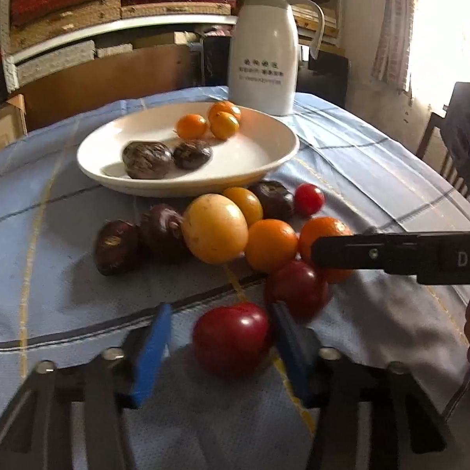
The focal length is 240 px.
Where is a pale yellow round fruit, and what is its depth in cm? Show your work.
Location: (215, 228)
Opposite edges: (200, 197), (229, 261)
Span in pixels = √((229 - 200)² + (261 - 197)²) = 70 px
True span ≈ 4.3 cm
Distance from the camera = focal length × true span / span in pixels = 240 × 4.3 / 70 = 14.7 cm
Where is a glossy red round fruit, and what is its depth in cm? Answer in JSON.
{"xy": [231, 338], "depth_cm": 9.8}
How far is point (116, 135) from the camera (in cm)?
28.4
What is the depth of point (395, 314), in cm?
13.7
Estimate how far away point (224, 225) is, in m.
0.136
